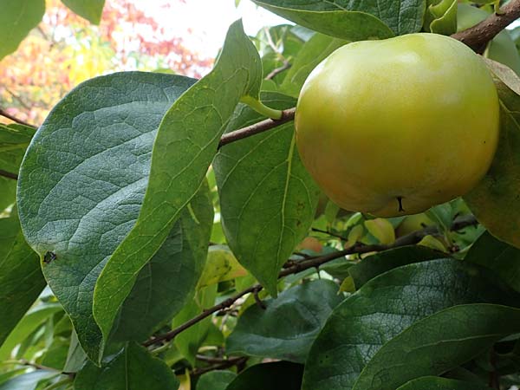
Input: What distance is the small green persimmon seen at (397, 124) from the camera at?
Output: about 11.0 inches
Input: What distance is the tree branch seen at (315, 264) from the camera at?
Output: about 19.8 inches
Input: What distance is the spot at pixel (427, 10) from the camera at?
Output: about 13.4 inches
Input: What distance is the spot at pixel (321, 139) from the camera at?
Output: about 11.5 inches
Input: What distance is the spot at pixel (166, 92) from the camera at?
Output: about 13.5 inches
